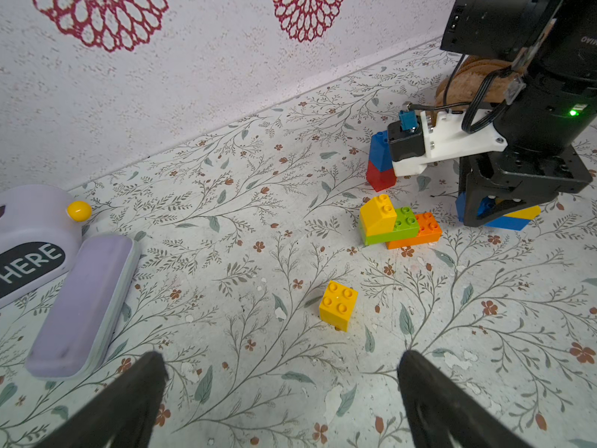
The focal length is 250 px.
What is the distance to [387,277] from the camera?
12.19 inches

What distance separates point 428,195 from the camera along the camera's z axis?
37.2cm

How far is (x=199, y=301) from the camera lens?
0.32 metres

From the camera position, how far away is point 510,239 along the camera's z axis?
31.9cm

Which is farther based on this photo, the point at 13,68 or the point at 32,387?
the point at 13,68

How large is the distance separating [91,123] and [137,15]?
201 millimetres

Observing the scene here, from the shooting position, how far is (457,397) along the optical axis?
71mm

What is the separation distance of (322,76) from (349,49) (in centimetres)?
8.5

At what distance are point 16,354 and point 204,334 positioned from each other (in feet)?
0.83

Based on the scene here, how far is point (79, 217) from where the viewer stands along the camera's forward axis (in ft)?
1.20

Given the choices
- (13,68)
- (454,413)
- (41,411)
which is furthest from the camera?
(13,68)

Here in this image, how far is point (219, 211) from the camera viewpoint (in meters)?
0.40

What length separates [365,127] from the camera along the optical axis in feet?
1.57

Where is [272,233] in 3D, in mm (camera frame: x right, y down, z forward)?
(-40, 13, 366)

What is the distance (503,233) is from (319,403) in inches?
11.46

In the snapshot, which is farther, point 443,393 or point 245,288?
point 245,288

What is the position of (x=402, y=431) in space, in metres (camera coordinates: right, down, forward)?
(0.091, 0.172, 0.227)

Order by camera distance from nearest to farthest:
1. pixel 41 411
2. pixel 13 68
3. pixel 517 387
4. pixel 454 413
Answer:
pixel 454 413 < pixel 517 387 < pixel 41 411 < pixel 13 68

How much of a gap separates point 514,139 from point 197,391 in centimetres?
38.3

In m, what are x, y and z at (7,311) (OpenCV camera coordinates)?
(-0.423, 0.119, 0.345)

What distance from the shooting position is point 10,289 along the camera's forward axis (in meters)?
0.34

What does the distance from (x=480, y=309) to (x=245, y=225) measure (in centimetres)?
30.8

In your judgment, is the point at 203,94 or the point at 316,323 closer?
the point at 316,323
